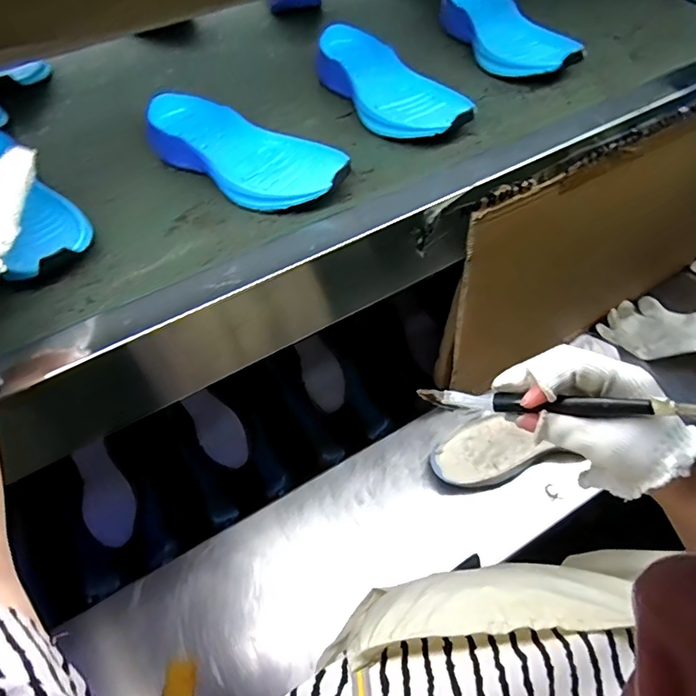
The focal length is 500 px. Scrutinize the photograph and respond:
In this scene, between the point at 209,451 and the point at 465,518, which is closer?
the point at 465,518

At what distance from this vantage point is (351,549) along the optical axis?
2.258 feet

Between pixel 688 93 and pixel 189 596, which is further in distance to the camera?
pixel 189 596

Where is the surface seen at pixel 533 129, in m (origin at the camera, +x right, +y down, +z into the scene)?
(0.199, -0.234, 0.530)

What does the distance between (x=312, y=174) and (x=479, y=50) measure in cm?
33.1

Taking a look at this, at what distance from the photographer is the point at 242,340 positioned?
76.6 centimetres

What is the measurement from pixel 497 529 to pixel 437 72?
2.068 ft

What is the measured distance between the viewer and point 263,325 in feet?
2.571

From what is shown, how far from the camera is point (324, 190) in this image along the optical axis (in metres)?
0.435

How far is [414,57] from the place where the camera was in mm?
691

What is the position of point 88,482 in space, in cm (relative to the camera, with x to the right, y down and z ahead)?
(-40.6, 21.1, 77.5)

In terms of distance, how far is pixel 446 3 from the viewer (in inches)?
26.11

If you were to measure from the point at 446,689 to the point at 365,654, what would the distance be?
4.6 cm

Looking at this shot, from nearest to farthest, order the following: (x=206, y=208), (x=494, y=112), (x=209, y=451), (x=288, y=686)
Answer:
(x=206, y=208) < (x=494, y=112) < (x=288, y=686) < (x=209, y=451)

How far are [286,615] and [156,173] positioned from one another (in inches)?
22.10

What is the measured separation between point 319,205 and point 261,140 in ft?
0.359

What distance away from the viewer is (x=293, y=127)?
56.2cm

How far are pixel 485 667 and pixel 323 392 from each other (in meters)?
0.644

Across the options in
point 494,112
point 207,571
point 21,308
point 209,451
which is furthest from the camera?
point 209,451

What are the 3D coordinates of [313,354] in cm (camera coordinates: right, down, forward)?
(-6.2, 1.1, 89.0)

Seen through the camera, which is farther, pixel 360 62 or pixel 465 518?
pixel 465 518

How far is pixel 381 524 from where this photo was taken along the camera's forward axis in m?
0.703

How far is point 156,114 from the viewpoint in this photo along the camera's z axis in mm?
510
